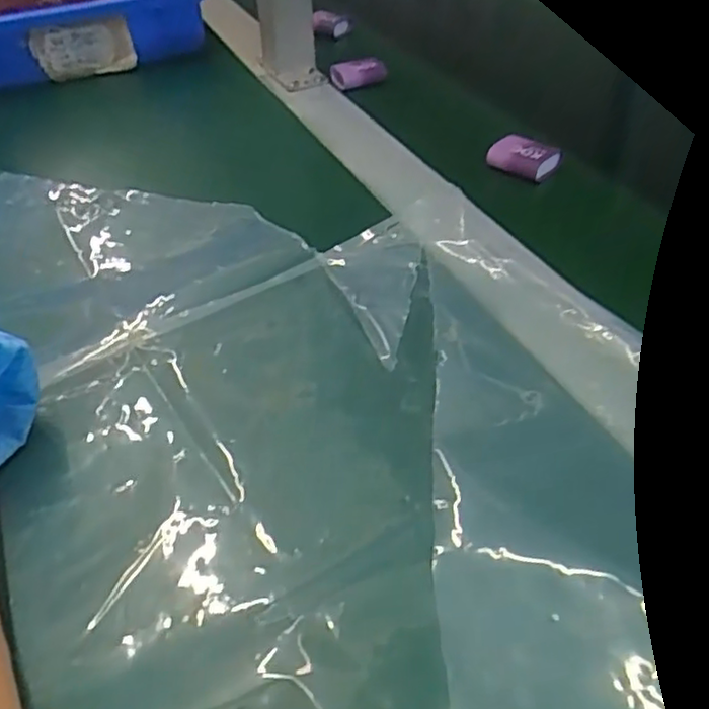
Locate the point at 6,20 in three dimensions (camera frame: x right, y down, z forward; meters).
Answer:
(-0.296, -0.284, 0.586)

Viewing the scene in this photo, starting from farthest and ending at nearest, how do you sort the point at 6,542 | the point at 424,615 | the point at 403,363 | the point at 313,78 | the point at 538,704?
the point at 313,78
the point at 403,363
the point at 6,542
the point at 424,615
the point at 538,704

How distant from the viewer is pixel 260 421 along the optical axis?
32.5 centimetres

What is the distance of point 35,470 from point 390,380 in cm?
16.5

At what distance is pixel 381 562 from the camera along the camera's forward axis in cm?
25.5

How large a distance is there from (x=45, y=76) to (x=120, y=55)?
0.236 feet

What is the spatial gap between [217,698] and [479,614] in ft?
0.29

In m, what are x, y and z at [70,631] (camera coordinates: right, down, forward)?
(-0.103, 0.100, 0.250)

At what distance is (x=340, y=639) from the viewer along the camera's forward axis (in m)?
0.23

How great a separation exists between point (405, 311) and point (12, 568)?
0.683ft

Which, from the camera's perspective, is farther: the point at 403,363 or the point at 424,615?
the point at 403,363

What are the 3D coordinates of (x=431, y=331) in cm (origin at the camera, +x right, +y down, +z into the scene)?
(3.8, -1.1, 33.8)

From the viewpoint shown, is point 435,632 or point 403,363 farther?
point 403,363

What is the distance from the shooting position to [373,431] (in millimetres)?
308

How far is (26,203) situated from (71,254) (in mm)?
87

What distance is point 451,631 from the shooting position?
23.1 cm

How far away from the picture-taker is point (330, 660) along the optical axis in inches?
8.85

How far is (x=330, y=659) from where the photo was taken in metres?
0.23

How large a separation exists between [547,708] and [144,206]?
0.38m

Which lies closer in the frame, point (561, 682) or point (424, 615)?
point (561, 682)

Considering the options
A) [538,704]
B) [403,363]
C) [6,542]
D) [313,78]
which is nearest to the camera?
[538,704]

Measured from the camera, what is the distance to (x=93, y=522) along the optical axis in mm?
282

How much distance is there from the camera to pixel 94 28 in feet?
2.04
